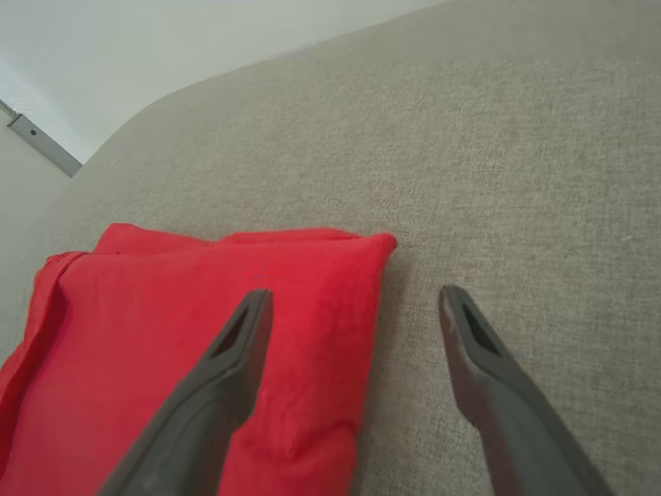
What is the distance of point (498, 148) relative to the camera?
0.162 meters

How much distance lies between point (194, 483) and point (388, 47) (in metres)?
0.267

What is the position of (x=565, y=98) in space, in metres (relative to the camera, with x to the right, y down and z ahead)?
(0.094, -0.060, 0.161)

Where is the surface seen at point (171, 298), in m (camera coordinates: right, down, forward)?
(-0.063, 0.020, 0.174)

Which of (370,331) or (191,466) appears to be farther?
(370,331)

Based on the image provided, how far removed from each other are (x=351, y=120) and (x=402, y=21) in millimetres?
114

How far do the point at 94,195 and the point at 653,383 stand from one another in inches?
15.70

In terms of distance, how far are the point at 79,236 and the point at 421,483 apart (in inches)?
12.57

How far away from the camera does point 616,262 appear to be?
0.115 m

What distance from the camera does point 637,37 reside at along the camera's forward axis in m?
0.164

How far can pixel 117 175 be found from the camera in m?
0.368

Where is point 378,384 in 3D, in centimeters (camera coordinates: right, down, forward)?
(1.6, 4.5, 13.6)

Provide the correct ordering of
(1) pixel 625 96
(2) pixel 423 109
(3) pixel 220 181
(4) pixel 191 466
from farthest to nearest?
(3) pixel 220 181, (2) pixel 423 109, (1) pixel 625 96, (4) pixel 191 466

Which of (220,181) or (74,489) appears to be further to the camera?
(220,181)

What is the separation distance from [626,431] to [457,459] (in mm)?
43

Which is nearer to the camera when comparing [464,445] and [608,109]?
[464,445]

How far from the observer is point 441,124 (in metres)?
0.188

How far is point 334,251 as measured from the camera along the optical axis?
0.144 meters

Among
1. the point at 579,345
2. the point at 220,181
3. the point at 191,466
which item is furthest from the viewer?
the point at 220,181

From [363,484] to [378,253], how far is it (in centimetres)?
7.1

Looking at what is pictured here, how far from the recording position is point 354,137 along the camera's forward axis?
21.6cm

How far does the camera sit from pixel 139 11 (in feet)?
2.148

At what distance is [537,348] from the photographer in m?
0.115
